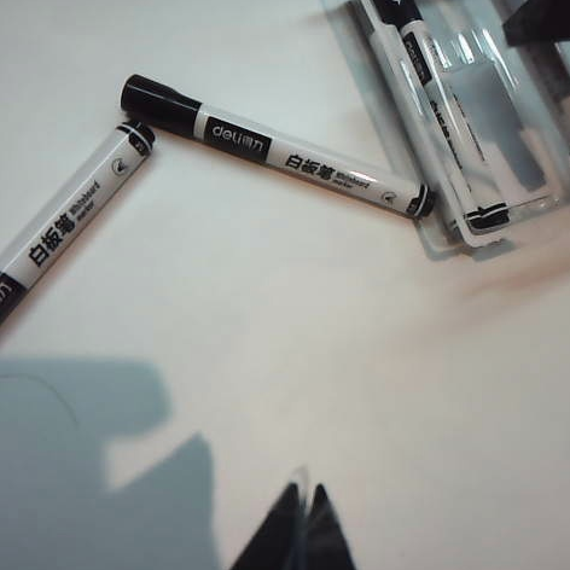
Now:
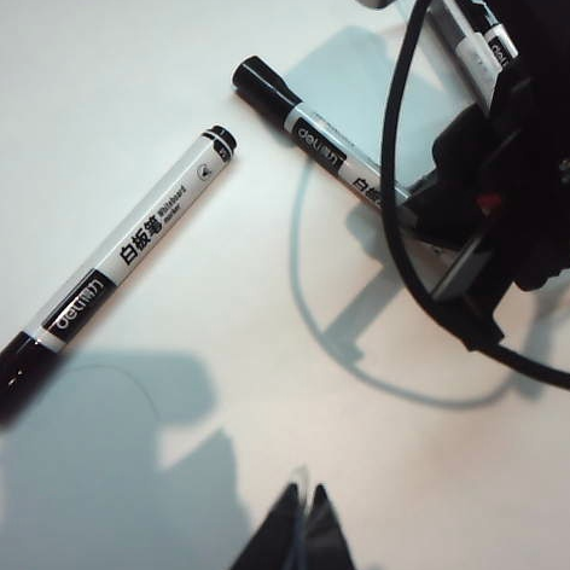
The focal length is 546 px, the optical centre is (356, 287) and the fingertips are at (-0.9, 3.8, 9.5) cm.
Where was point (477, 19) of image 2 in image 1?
[396, 12]
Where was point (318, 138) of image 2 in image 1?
[236, 131]
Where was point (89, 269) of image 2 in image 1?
out of view
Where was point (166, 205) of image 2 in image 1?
[78, 203]
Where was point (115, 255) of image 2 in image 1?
[23, 256]
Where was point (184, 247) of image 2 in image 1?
[102, 247]
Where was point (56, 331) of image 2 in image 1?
out of view
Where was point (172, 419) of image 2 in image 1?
[118, 433]
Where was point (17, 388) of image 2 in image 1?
out of view
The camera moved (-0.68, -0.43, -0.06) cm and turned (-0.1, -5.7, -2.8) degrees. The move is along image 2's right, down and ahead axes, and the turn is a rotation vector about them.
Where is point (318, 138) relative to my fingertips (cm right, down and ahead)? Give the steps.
Match in image 1: (236, 131)
Lens distortion: small, but the parallax is too slight for a reliable depth
Estimated depth ≈ 24.6 cm
Right of the camera = (x − centre x) × depth ÷ focal length = (318 − 356) × 24.6 ÷ 546 = -1.7 cm
Down from the camera = (y − centre y) × depth ÷ focal length = (138 − 287) × 24.6 ÷ 546 = -6.7 cm
Offset = (right, down, depth) − fingertips = (-1.7, -6.7, 24.6) − (-0.9, 3.8, 9.5) = (-0.8, -10.5, 15.1) cm
Would closing now pinch that exact spot? no
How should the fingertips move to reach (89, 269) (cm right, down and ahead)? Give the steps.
Match in image 1: out of view, so can't triangulate
Estimated depth ≈ 21.0 cm
Right of the camera = (x − centre x) × depth ÷ focal length = (89 − 356) × 21.0 ÷ 546 = -10.3 cm
Down from the camera = (y − centre y) × depth ÷ focal length = (269 − 287) × 21.0 ÷ 546 = -0.7 cm
Offset = (right, down, depth) − fingertips = (-10.3, -0.7, 21.0) − (-0.9, 3.8, 9.5) = (-9.4, -4.5, 11.5) cm
Would closing now pinch that exact spot? no
